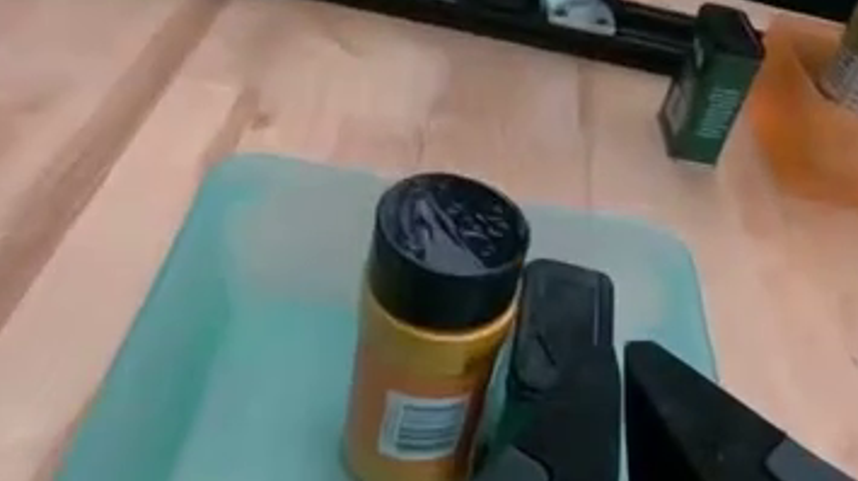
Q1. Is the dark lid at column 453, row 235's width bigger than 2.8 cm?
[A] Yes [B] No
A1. A

